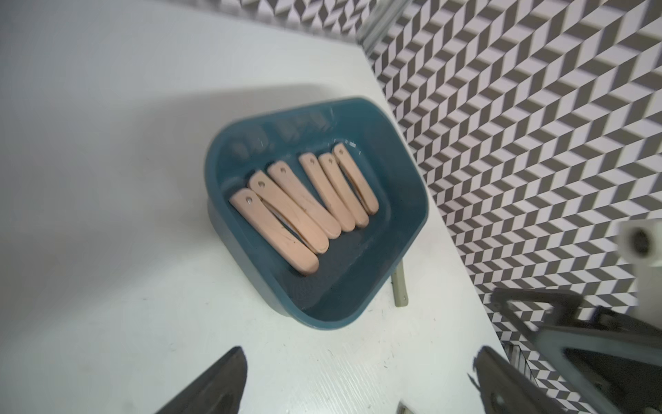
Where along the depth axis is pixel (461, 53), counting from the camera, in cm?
41.7 cm.
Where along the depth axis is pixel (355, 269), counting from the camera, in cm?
27.6 cm.
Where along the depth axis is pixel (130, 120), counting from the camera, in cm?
17.6 cm.
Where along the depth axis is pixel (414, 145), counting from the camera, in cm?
53.5 cm.
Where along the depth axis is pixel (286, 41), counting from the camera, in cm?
32.0 cm.
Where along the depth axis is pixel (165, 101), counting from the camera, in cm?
19.6 cm.
